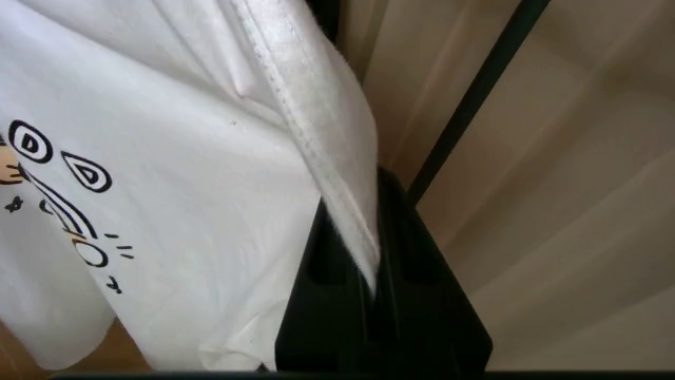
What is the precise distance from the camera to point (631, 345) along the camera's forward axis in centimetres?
61.5

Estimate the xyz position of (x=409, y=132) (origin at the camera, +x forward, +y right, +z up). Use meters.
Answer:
(0.691, 0.155, 0.115)

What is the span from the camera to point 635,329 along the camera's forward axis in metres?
0.595

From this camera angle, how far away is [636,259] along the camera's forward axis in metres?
0.535

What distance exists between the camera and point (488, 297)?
0.777m

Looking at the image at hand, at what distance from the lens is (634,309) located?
0.578 meters

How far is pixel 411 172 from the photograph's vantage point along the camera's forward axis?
0.745 meters

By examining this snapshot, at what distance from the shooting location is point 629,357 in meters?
0.632

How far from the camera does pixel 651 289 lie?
1.789 ft

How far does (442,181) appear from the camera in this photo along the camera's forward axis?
70.3 centimetres
